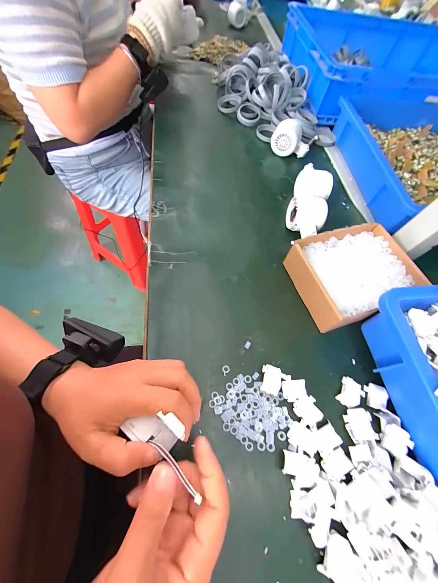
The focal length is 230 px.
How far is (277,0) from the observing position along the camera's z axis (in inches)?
43.90

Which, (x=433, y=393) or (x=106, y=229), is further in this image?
(x=106, y=229)

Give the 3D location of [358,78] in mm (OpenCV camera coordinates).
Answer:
(314, -481, 523)

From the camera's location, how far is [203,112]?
1.969 ft

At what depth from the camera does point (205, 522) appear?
161 mm

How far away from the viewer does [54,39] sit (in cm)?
38.2

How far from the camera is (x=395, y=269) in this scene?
35.6 cm

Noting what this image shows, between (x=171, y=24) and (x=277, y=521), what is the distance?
0.859m

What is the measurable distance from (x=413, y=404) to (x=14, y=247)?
1.638m

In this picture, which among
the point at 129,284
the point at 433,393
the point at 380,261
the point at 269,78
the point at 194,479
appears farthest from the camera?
the point at 129,284

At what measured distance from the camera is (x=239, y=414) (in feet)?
0.890

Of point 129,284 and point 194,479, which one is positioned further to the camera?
point 129,284

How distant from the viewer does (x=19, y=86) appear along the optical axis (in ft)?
1.590

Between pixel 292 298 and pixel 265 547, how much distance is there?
0.283 meters

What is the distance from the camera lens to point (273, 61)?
25.60 inches

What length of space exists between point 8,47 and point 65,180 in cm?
31.7

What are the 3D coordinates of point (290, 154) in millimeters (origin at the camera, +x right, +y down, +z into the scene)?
(165, -315, 532)

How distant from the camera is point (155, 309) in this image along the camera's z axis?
0.313 m

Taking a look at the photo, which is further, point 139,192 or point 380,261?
point 139,192

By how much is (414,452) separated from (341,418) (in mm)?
77

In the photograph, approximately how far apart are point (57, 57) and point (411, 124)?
2.722 feet

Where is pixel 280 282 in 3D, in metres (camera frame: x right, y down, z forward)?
(0.099, -0.015, 0.374)

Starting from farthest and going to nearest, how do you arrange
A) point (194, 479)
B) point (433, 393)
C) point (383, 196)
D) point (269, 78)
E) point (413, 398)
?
point (269, 78) → point (383, 196) → point (413, 398) → point (433, 393) → point (194, 479)
